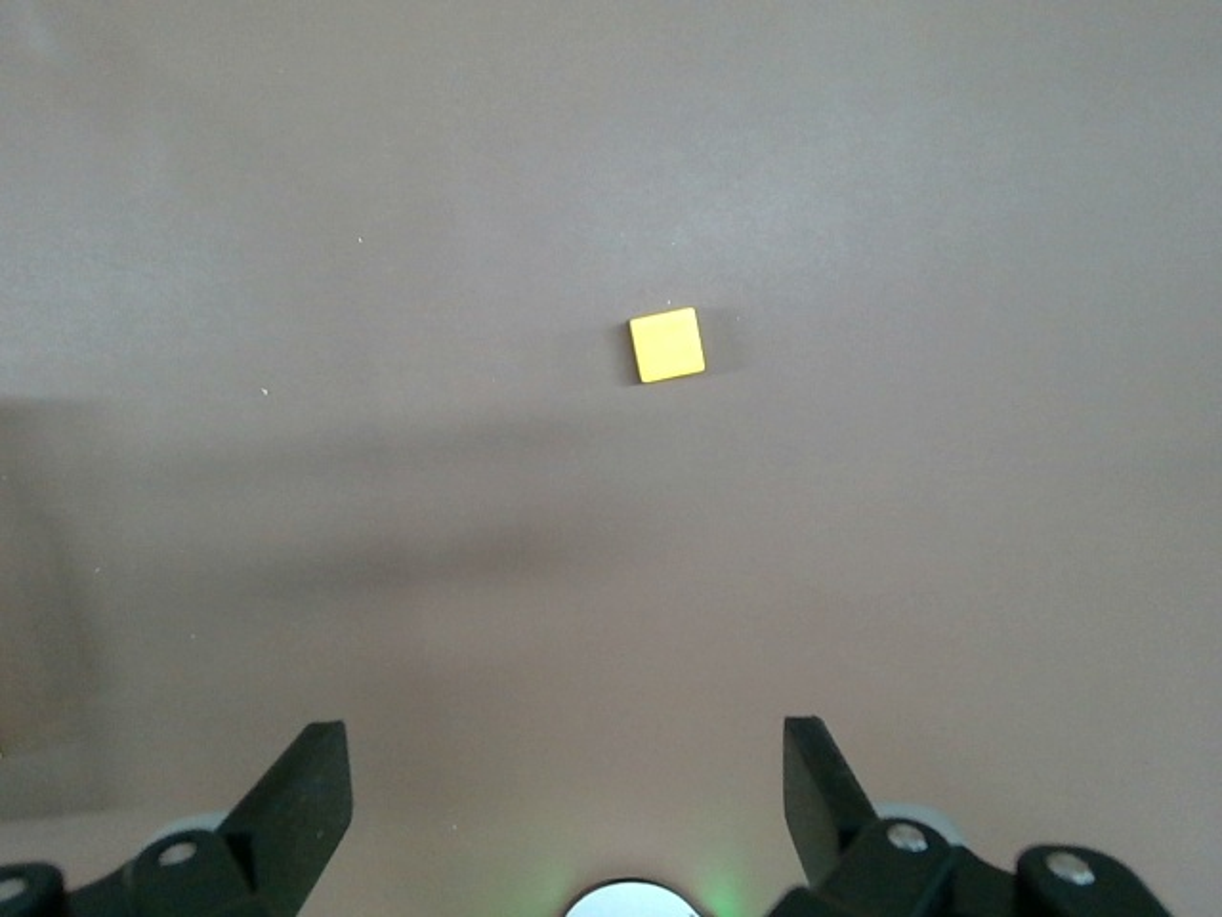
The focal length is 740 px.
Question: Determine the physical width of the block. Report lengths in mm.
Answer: 50

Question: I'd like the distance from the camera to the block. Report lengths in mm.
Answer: 579

